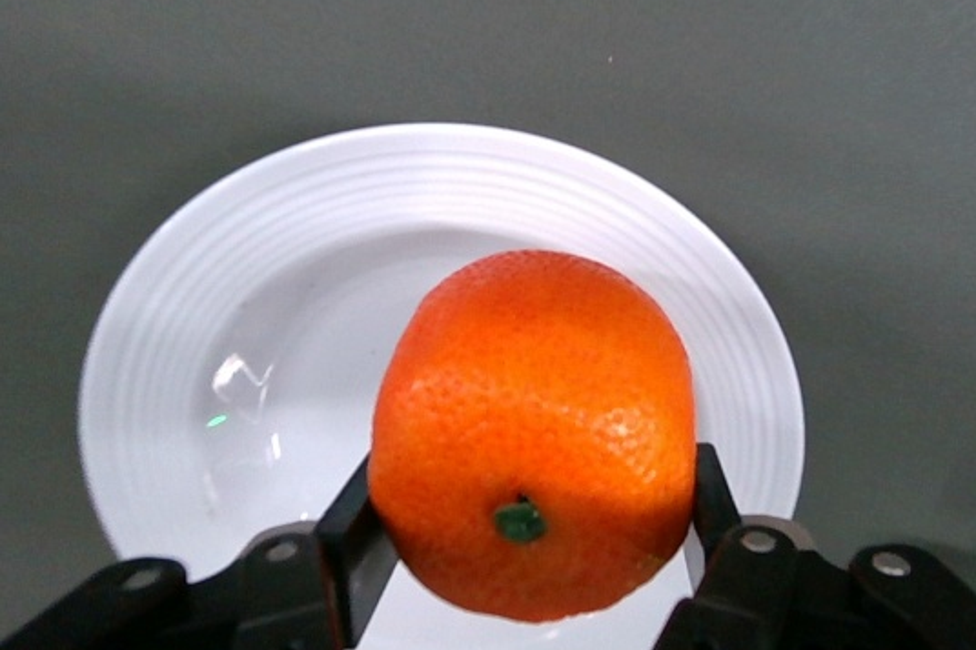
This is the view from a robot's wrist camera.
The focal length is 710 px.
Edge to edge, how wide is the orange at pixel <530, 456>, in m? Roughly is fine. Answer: About 0.06 metres
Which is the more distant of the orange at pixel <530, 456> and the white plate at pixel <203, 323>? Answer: The white plate
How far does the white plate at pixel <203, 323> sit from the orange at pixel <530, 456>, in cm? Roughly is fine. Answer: About 14 centimetres
